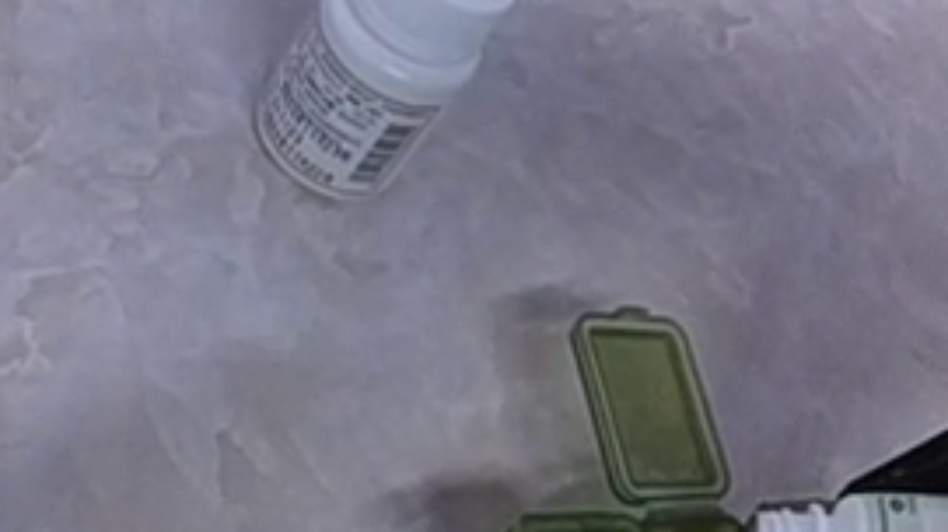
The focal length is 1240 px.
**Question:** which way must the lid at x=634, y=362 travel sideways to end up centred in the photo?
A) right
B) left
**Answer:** B

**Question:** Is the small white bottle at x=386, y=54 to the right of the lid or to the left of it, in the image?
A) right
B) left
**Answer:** B

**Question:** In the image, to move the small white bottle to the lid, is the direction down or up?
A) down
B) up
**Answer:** A

